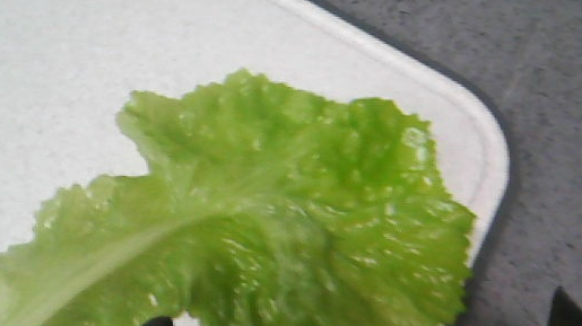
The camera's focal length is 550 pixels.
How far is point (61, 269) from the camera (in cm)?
16.3
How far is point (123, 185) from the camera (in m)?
0.18
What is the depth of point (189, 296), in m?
0.18
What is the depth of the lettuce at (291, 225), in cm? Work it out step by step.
Actual span ≈ 14.0 cm
Edge pixels: (40, 211), (467, 236)
Span in the image = √((467 - 40)² + (236 - 211)²) = 428 px
Depth = focal length · actual span / span in the image = 550 · 14.0 / 428 = 18.0 cm
